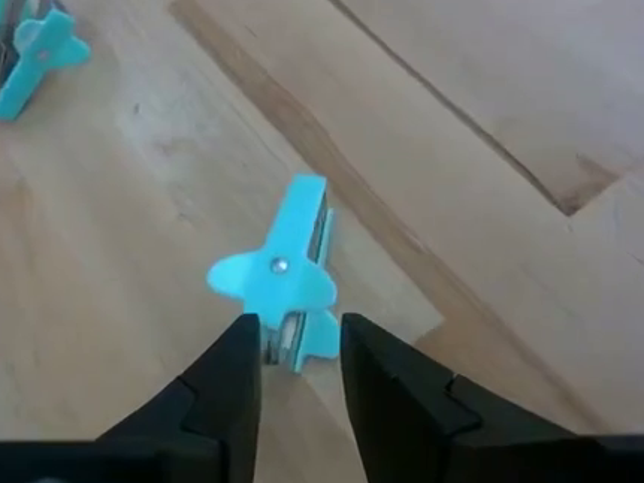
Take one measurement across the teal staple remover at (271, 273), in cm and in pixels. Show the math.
Physical size ≈ 3.7 cm
Opposite edges: (206, 277), (327, 271)
Apparent size = √((327 - 206)² + (277 - 271)²) = 121 px
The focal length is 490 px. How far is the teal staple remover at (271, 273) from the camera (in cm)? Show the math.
Depth = focal length × physical size / apparent size = 490 × 3.7 / 121 = 15.0 cm
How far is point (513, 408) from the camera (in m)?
0.07
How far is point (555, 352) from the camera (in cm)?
12.7
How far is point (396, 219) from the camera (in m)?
0.15
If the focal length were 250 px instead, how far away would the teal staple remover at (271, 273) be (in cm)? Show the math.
Depth = focal length × physical size / apparent size = 250 × 3.7 / 121 = 7.6 cm
